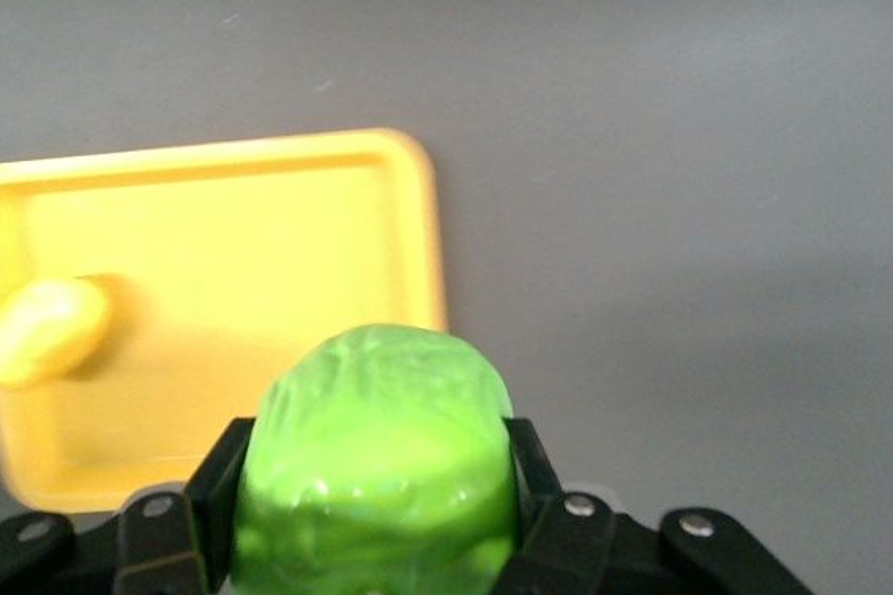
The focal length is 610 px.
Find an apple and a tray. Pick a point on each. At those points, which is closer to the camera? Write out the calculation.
Apple: at (374, 456), depth ≈ 12.4 cm
Tray: at (216, 253), depth ≈ 45.2 cm
Compare the depths: 12.4 < 45.2
Answer: apple
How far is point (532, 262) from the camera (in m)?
0.452
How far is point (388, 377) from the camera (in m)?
0.144
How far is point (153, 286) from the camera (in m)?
0.456
